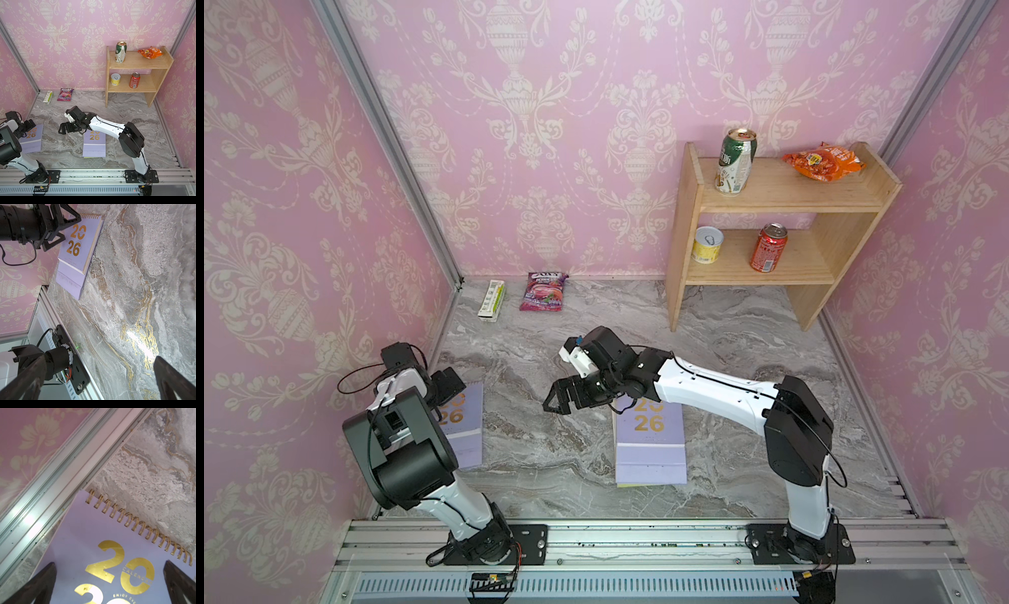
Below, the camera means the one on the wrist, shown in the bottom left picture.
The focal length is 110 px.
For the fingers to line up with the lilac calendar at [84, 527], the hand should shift 1.0 inches to the left.
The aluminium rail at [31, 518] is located 4.9 inches from the end effector's fingertips.
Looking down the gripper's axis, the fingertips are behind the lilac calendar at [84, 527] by 0.8 inches.
